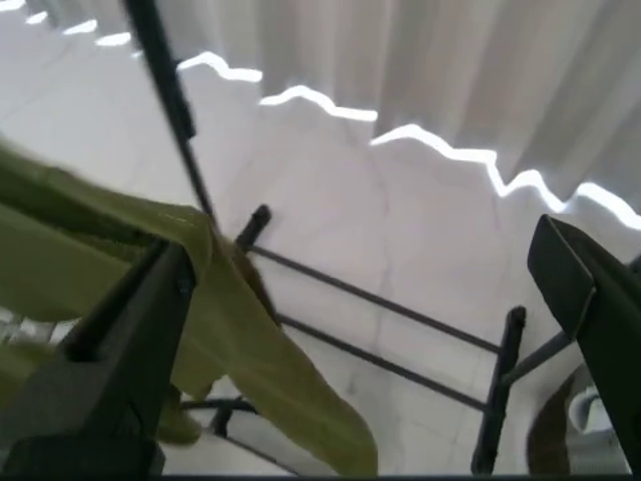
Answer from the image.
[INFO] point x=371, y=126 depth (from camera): 137.0 centimetres
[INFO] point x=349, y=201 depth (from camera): 124.0 centimetres
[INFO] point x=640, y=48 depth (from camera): 86.7 centimetres
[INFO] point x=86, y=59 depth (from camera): 155.8 centimetres
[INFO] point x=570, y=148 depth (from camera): 111.5 centimetres
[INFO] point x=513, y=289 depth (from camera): 108.8 centimetres
